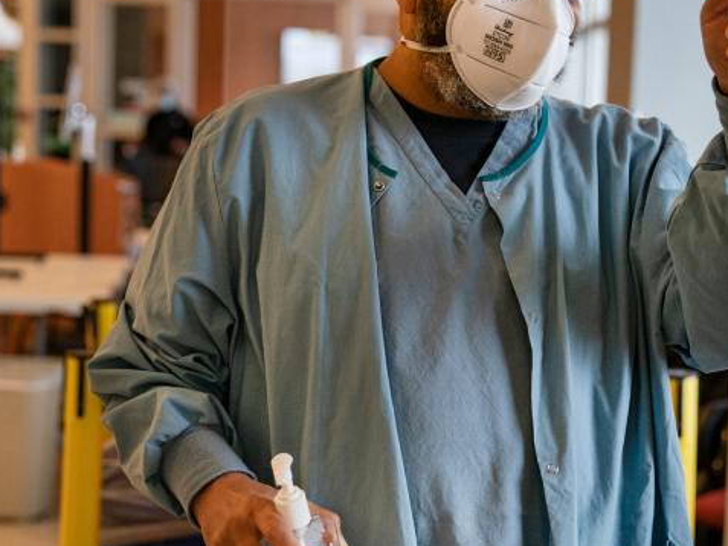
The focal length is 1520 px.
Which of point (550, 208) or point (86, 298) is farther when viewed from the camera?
point (86, 298)

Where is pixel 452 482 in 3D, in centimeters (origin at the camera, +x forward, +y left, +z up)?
(154, -9, -21)

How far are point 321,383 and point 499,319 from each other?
0.65 ft

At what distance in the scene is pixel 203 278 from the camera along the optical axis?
164 centimetres

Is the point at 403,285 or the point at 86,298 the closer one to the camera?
the point at 403,285

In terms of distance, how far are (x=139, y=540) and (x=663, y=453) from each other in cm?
166

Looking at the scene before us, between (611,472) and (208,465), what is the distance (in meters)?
0.42

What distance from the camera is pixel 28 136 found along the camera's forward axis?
13.5 meters

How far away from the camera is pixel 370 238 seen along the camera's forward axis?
5.14 feet

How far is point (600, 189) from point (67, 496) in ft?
5.44

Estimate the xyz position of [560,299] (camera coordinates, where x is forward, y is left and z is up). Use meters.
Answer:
(1.57, -0.20, -0.03)

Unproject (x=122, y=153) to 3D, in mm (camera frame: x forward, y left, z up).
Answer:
(12757, 2002, 995)

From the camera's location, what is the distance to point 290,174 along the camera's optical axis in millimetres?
1635

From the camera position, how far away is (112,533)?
10.0 feet

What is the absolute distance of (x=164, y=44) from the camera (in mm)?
13804

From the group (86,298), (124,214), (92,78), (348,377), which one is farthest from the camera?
(92,78)

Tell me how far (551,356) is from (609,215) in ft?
0.60

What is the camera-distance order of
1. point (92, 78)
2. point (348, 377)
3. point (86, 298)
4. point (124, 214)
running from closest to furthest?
1. point (348, 377)
2. point (86, 298)
3. point (124, 214)
4. point (92, 78)

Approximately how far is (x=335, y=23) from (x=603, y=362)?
1192 cm

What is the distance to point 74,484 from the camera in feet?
9.75

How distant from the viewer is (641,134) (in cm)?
168

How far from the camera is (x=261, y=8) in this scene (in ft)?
44.0
